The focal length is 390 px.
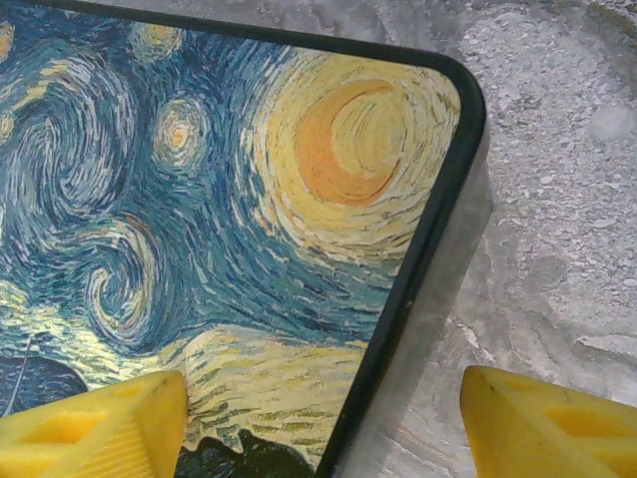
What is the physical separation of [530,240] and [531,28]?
80 millimetres

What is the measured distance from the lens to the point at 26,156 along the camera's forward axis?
133 millimetres

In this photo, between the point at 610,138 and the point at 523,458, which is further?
the point at 610,138

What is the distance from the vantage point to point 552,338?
0.431ft

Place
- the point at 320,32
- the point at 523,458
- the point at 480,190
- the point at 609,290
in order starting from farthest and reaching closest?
the point at 320,32 → the point at 480,190 → the point at 609,290 → the point at 523,458

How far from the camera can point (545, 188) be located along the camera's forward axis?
137 mm

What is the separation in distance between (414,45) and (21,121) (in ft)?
0.502

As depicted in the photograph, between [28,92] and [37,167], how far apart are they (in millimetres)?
29

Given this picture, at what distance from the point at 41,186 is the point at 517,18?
0.182 m

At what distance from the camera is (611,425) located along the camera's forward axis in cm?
6.6

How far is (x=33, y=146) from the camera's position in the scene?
0.132 meters

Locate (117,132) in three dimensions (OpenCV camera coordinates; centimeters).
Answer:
(-6.4, -3.4, 12.4)

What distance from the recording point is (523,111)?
0.471 ft

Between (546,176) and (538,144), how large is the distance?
0.040ft

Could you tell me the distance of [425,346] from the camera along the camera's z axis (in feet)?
0.492

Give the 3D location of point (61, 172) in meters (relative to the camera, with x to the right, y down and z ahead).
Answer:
(-0.085, -0.022, 0.128)

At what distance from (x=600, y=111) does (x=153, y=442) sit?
0.164m

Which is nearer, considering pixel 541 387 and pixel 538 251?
pixel 541 387

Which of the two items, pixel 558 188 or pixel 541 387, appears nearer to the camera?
pixel 541 387

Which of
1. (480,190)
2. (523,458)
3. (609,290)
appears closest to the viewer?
(523,458)

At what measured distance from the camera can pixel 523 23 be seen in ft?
0.480

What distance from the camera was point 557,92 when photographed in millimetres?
139

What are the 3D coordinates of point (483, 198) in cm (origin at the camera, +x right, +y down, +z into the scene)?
(6.2, -1.5, 14.6)
